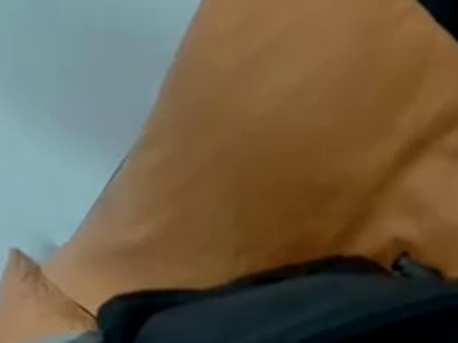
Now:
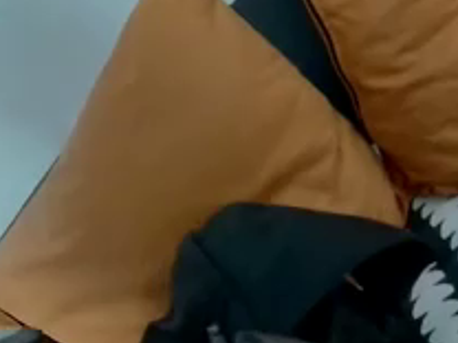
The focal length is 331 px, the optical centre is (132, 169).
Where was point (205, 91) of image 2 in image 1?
[323, 30]
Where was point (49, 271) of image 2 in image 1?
[131, 259]
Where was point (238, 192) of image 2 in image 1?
[365, 161]
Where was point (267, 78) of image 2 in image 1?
[395, 14]
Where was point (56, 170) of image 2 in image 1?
[139, 143]
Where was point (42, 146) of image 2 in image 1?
[124, 125]
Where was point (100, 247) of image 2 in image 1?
[192, 232]
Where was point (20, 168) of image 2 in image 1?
[101, 150]
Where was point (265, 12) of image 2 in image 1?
out of view
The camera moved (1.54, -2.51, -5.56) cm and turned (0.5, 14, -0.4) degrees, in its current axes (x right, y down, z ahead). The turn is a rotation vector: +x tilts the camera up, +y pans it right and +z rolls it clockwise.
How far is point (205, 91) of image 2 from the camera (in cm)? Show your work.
Match in image 1: (323, 30)
Lens distortion: too large to triangulate
Depth by eye ≈ 28.8 cm
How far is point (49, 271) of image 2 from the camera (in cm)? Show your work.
Match in image 1: (131, 259)
Lens distortion: small
With the camera's turn undone = (131, 259) rotated by (-0.5, -14, 0.4) degrees = (48, 265)
Shift in y = 265 − 271 = -6 px, too small to triangulate
Depth by eye ≈ 39.1 cm
